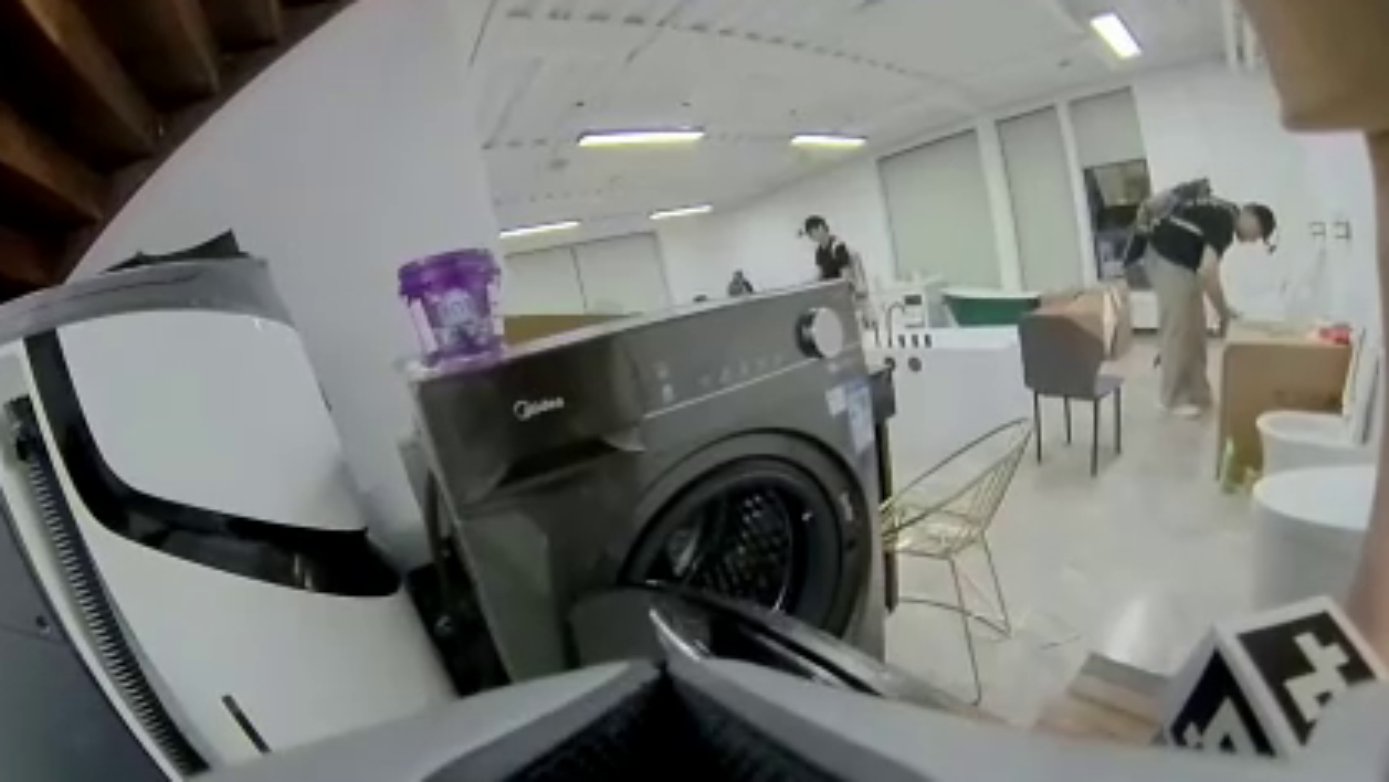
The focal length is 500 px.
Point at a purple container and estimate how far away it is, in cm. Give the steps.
Location: (452, 296)
Opposite edges: (413, 314), (495, 297)
Size in pixels = √((495 − 413)² + (314 − 297)²) = 84 px
Real size ≈ 13.2 cm
Depth = focal length × real size / size in pixels = 500 × 13.2 / 84 = 78.6 cm
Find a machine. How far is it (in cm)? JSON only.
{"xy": [664, 495], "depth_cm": 53.7}
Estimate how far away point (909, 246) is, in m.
5.29
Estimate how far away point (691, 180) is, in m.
5.26
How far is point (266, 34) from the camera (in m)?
1.16
